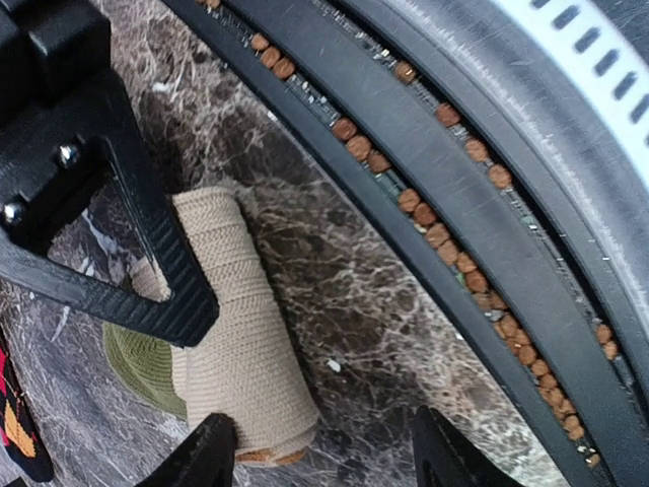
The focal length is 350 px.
how much further is the spot at pixel x=564, y=260 than the spot at pixel x=74, y=134 from the cam
1: 4.6 centimeters
2: 2.9 centimeters
Answer:
2
Estimate the true distance between the spot at pixel x=74, y=134 and the spot at pixel x=212, y=160.
1: 3.4 centimeters
2: 1.9 centimeters
3: 10.3 centimeters
4: 5.9 centimeters
Answer:
4
From this vantage point, how far off is the spot at pixel x=594, y=70?
1: 8.5 centimeters
2: 17.9 centimeters
Answer:
1
Say the depth of the spot at pixel x=488, y=401.
1: 2.4 centimeters
2: 4.0 centimeters
3: 10.8 centimeters
4: 6.6 centimeters
Answer:
3
How far from the camera would you say the spot at pixel x=228, y=347 is?
1: 13.7 centimeters
2: 9.7 centimeters
Answer:
2
Can you tell me whether the spot at pixel x=574, y=144 or the spot at pixel x=212, y=160 is closer to the camera?
1: the spot at pixel x=574, y=144
2: the spot at pixel x=212, y=160
Answer:
1
